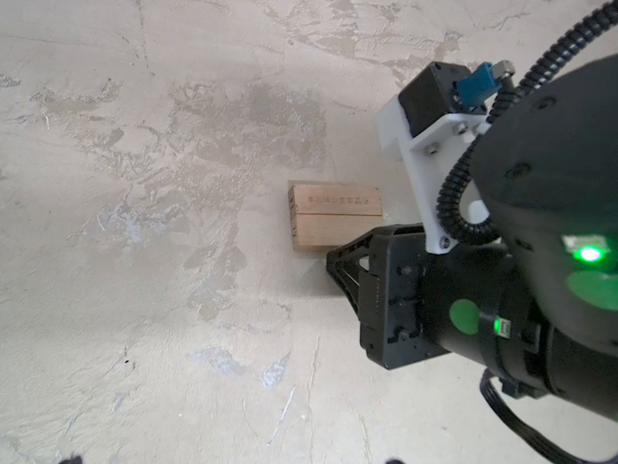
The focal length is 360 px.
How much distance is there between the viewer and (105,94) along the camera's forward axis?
0.29 m

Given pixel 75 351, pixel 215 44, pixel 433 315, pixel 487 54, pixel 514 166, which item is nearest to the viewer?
pixel 514 166

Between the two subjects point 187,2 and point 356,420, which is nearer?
point 356,420

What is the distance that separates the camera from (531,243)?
0.11 meters

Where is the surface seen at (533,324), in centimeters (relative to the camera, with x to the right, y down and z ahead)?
(8.5, 3.4, 16.4)

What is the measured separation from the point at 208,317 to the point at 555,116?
0.22 m

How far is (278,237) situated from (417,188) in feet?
0.41

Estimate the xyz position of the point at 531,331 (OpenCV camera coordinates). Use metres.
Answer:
(0.085, 0.037, 0.165)

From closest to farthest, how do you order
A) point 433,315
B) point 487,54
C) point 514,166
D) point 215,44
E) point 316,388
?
point 514,166
point 433,315
point 316,388
point 215,44
point 487,54

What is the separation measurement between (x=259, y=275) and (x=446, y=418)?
0.563ft

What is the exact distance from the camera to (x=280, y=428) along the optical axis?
0.831ft

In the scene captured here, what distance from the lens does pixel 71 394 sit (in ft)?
0.70

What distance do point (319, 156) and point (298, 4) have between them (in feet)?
0.55

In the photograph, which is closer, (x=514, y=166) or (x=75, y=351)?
(x=514, y=166)

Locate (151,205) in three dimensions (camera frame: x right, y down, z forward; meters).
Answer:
(-0.125, -0.020, 0.270)

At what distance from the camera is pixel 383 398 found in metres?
0.29

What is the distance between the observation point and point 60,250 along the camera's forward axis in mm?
237

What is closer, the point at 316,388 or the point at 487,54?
the point at 316,388

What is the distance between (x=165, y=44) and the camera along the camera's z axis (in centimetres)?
32.2

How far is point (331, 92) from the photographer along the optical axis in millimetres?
365

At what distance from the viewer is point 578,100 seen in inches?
4.78

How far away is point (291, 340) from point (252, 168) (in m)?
0.14

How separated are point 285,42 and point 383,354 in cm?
29.6
